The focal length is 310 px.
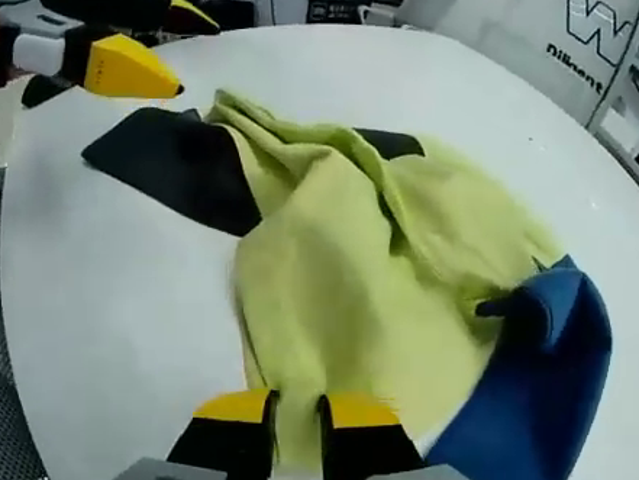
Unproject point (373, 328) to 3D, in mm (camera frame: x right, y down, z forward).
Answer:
(22, 35, 117)

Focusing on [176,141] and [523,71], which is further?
[523,71]

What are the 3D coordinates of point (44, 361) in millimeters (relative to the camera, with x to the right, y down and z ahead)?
(-137, 61, 97)

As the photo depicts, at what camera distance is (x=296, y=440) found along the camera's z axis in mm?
104

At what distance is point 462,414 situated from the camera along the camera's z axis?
12.2 cm

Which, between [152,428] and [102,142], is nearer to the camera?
[152,428]

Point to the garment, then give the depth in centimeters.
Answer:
[376, 267], 12.6 centimeters

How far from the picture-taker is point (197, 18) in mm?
154

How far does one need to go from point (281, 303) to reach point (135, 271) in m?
0.083

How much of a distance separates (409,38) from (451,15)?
4.983 feet

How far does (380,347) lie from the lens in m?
0.116

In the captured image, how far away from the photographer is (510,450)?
10.7cm

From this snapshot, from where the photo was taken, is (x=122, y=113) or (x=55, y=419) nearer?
(x=55, y=419)

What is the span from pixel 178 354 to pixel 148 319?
24 mm

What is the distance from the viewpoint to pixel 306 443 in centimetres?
10.4

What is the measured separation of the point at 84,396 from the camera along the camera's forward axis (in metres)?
0.095

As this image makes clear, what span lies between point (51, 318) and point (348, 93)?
0.334m

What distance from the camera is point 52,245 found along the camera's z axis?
13.8cm
